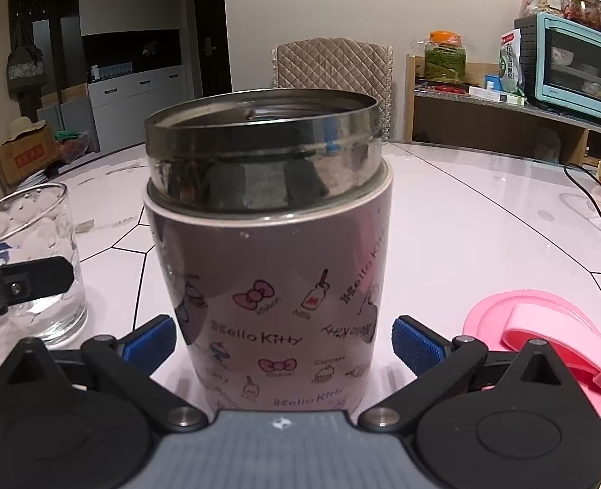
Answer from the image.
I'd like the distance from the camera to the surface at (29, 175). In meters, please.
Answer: ~1.52 metres
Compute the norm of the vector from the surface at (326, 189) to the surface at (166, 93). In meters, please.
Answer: ~2.92 metres
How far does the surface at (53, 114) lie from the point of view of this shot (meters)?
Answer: ~1.84 metres
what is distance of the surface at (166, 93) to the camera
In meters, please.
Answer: ~2.47 metres
